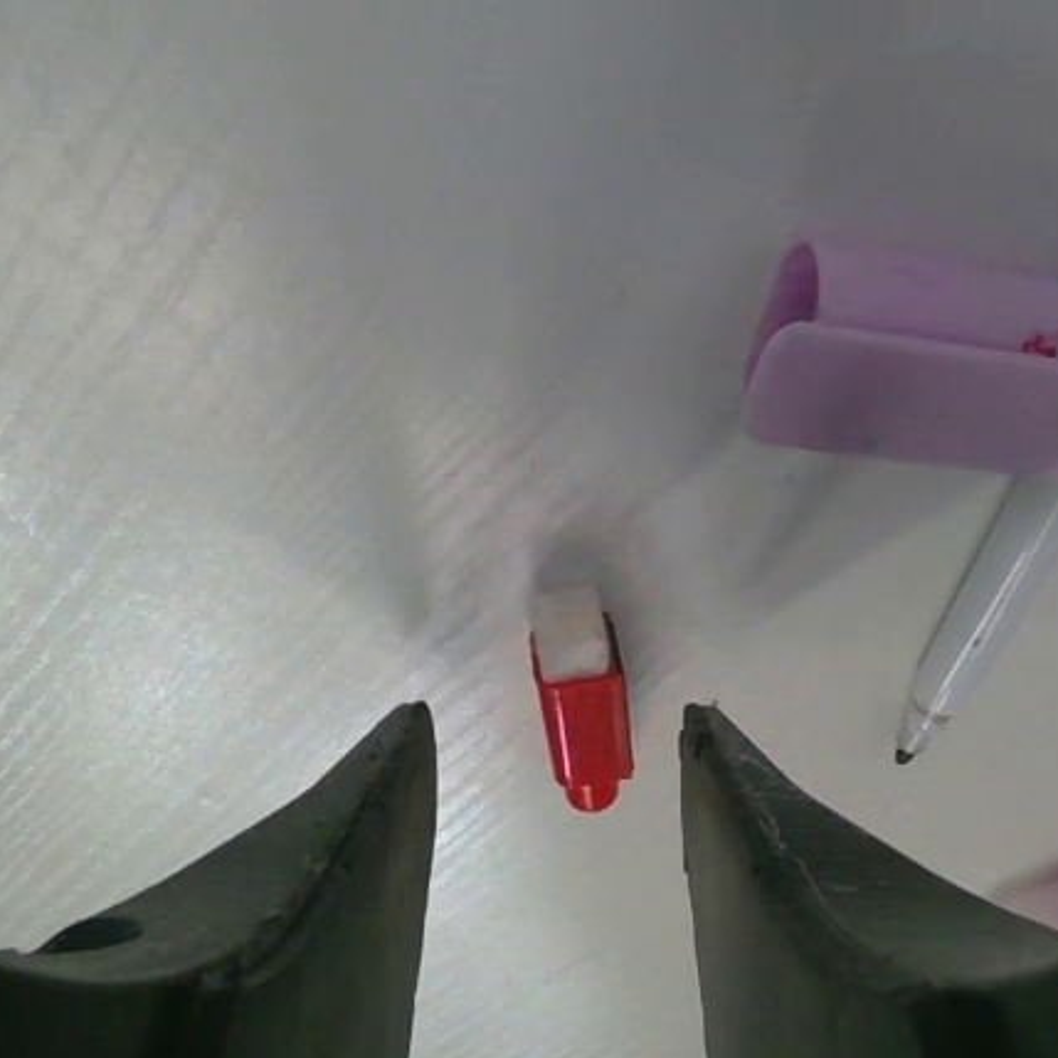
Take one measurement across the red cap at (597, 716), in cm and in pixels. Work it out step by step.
Actual size ≈ 1.1 cm
Edge pixels: (546, 726), (626, 711)
Size in the image = √((626 - 546)² + (726 - 711)²) = 81 px
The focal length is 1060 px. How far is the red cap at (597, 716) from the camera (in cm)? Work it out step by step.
Distance = focal length × actual size / size in the image = 1060 × 1.1 / 81 = 14.4 cm
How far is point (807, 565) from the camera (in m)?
0.150
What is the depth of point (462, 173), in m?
0.107
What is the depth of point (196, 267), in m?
0.111
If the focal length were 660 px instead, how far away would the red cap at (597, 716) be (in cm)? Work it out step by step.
Distance = focal length × actual size / size in the image = 660 × 1.1 / 81 = 9.0 cm
